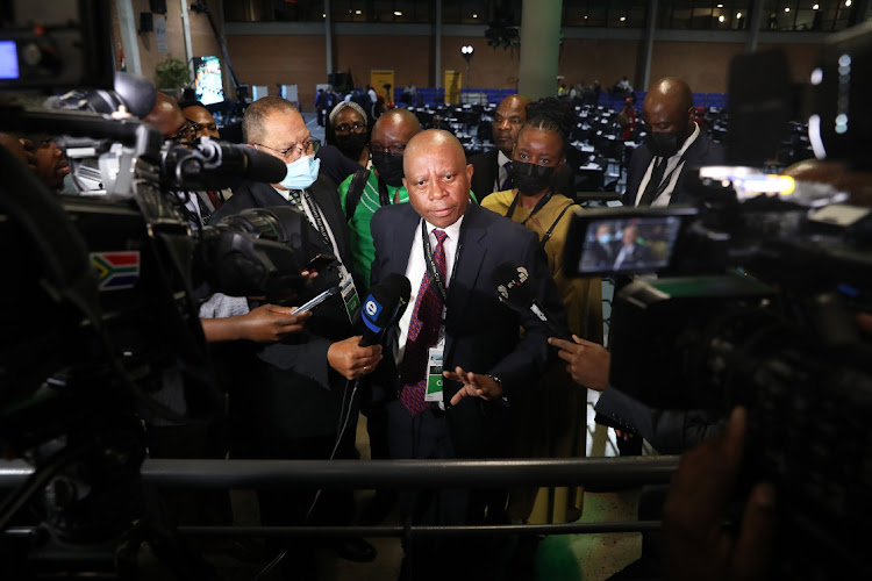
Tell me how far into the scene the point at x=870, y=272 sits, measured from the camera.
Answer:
~2.3 ft
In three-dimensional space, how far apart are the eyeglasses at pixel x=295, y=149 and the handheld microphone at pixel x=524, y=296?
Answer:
~2.3 ft
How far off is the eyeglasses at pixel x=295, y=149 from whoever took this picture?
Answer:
~5.5 ft
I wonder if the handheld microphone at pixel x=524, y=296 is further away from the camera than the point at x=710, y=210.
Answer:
yes
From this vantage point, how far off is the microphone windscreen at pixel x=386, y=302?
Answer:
~4.2 ft
